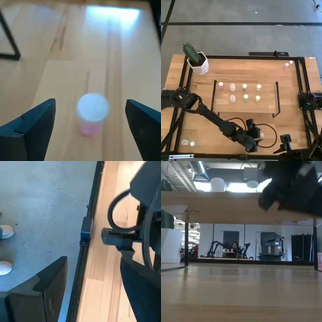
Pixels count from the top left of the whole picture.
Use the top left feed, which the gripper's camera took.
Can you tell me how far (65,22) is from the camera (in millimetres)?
290

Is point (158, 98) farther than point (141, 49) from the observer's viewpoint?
No

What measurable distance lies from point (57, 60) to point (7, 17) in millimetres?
161

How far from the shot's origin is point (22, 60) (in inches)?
9.07

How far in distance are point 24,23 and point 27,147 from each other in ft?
0.909

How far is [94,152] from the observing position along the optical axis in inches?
6.26

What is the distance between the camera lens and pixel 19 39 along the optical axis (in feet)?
0.840

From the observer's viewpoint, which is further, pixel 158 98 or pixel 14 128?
pixel 158 98

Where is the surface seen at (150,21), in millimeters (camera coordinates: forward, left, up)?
(303, -146, 123)

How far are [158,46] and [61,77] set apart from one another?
0.185m

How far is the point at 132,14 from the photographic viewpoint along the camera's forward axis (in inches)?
12.38

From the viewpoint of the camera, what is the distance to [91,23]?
0.289m

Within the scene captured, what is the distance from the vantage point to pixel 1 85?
0.203 m

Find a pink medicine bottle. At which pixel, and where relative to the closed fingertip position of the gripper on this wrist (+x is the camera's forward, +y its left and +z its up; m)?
[91, 117], offset (0.012, -0.001, -0.011)

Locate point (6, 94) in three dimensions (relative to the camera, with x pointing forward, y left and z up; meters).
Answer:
(0.195, 0.102, -0.019)

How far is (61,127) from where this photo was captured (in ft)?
0.568

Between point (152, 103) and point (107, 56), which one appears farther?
point (107, 56)

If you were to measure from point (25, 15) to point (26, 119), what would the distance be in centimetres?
29.1
